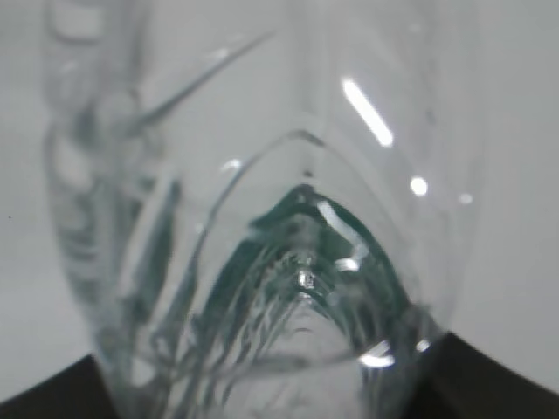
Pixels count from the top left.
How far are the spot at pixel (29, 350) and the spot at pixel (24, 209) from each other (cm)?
Around 9.5 cm
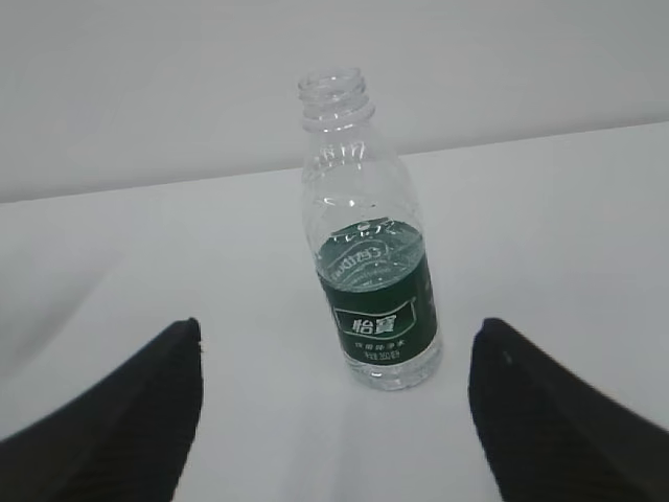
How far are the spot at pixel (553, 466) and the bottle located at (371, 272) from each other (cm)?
Around 16.7 cm
